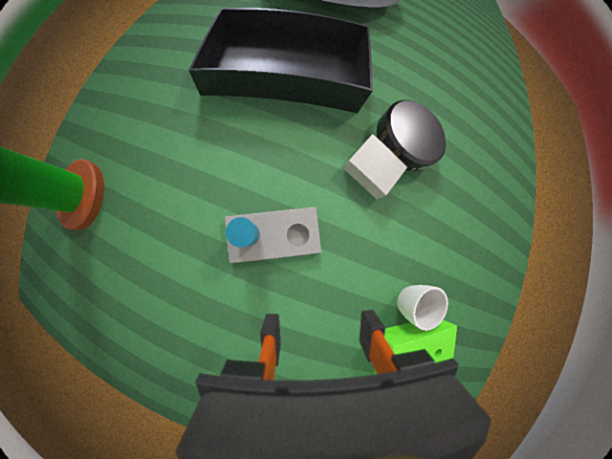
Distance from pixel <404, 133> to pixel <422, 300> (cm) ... 19.4
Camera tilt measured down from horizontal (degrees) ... 82
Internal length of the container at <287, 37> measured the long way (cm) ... 18.8
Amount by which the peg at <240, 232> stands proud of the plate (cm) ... 5.2
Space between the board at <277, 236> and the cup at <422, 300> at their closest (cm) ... 10.4
